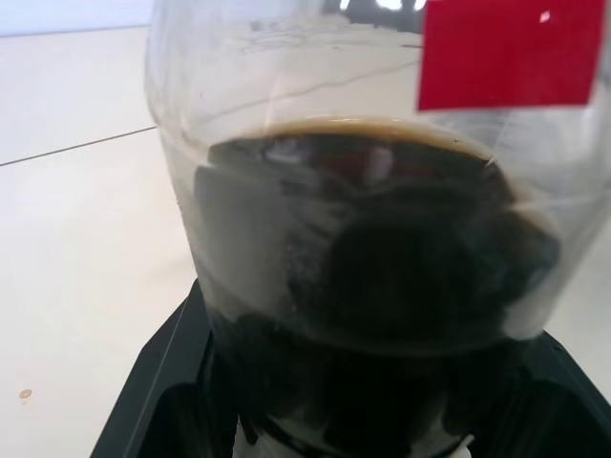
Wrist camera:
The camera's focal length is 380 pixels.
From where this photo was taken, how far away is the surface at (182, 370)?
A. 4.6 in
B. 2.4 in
B. 2.4 in
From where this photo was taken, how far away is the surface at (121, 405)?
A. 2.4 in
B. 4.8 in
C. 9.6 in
A. 2.4 in
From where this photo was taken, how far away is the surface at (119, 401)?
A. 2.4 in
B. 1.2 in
A. 2.4 in
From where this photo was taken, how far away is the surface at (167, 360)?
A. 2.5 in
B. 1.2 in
A. 2.5 in
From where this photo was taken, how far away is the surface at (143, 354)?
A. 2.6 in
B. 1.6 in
A. 2.6 in
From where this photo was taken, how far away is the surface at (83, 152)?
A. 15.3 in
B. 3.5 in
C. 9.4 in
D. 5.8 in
C. 9.4 in
